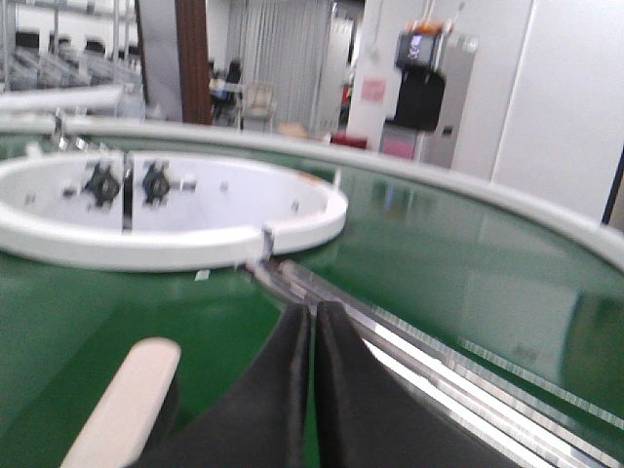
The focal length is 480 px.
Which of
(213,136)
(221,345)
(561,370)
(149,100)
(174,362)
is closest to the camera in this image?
(174,362)

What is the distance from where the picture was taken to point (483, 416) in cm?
41.3

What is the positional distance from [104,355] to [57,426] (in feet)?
0.291

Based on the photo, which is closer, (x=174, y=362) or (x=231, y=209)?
(x=174, y=362)

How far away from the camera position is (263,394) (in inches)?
3.02

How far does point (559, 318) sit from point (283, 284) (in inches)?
14.13

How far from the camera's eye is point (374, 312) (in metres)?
0.578

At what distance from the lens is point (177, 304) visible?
0.530 meters

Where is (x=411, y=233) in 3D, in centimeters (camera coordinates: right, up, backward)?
(19.0, -2.9, -90.8)

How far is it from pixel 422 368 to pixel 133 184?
2.667ft

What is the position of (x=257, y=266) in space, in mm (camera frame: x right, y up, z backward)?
(-74, -67, -666)

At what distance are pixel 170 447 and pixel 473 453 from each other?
1.50 inches

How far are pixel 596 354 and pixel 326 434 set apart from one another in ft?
1.840

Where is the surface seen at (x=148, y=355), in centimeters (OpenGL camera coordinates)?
(-11.5, -9.7, -34.2)

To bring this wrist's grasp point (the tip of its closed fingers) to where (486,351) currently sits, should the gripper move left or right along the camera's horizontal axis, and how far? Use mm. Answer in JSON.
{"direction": "right", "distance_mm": 189}

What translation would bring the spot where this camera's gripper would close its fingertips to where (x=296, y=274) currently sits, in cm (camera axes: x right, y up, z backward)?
(-2.0, -4.7, -53.7)

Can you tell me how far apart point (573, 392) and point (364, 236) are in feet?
1.455

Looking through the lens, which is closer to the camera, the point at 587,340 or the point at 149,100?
the point at 587,340

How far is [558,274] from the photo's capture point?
0.791 m

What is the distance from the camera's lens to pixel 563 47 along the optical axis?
320.0 centimetres

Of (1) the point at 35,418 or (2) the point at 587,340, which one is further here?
(2) the point at 587,340

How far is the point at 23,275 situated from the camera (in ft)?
1.808

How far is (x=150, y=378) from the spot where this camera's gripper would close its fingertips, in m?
0.239

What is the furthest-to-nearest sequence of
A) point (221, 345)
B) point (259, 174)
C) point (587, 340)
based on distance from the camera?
1. point (259, 174)
2. point (587, 340)
3. point (221, 345)

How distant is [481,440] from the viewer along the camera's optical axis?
0.387 metres

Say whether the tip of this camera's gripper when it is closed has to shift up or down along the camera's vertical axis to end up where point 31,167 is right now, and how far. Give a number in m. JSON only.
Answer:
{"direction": "up", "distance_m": 0.122}

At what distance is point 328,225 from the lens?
770 millimetres
